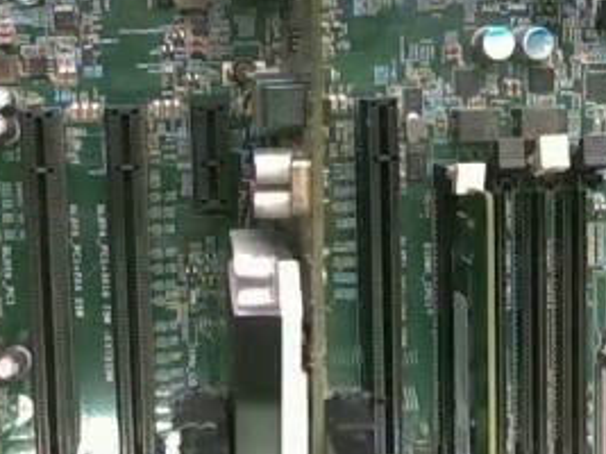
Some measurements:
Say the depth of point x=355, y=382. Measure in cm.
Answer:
23.3 cm
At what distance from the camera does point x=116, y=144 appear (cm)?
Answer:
21.3 cm
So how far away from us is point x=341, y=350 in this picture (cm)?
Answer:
23.0 cm
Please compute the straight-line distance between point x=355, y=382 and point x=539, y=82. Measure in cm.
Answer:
8.8 cm
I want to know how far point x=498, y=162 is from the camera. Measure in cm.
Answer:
21.1 cm
